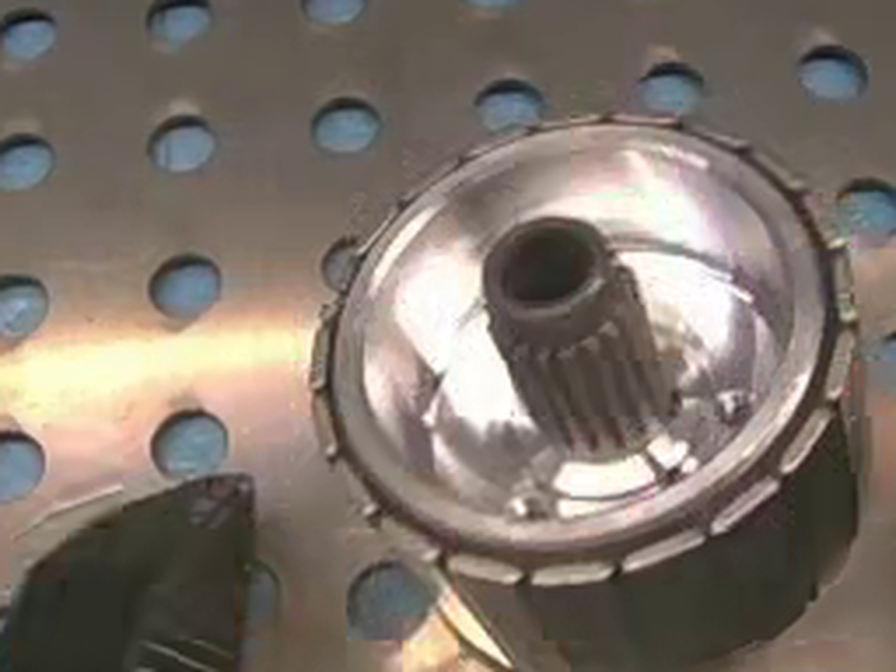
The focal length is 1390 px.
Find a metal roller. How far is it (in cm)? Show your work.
Location: (593, 400)
Edges: (453, 164), (780, 627)
Apparent size = √((780 - 453)² + (627 - 164)²) = 567 px
Real size ≈ 4.0 cm
Distance from the camera = focal length × real size / apparent size = 1390 × 4.0 / 567 = 9.8 cm
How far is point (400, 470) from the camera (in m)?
0.091
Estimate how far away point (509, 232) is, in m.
0.090
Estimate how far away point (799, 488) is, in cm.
9.0
